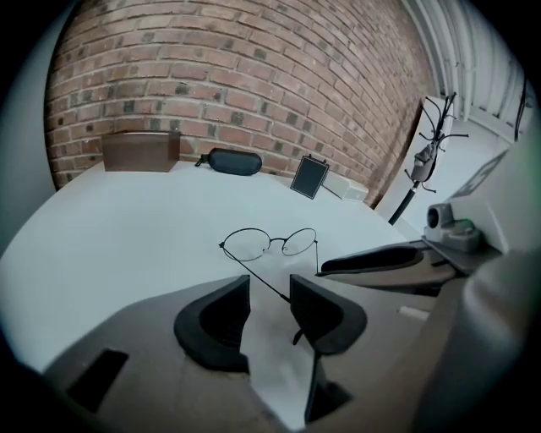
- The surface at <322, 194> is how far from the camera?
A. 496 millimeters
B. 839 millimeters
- A.
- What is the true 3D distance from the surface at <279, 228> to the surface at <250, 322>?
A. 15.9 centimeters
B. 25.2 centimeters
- A.
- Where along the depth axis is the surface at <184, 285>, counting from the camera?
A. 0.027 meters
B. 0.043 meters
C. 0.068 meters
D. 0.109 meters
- D.
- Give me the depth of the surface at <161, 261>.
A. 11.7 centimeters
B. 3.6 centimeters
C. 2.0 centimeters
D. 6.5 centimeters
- A.
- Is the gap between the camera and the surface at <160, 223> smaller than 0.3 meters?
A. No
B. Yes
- B.
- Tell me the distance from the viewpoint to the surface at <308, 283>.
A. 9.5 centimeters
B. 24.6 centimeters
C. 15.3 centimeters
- A.
